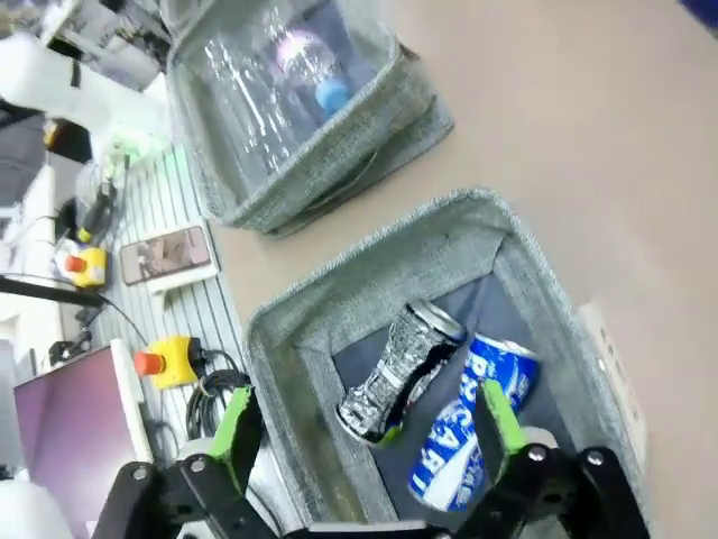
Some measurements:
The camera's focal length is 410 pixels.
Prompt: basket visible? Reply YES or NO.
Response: YES

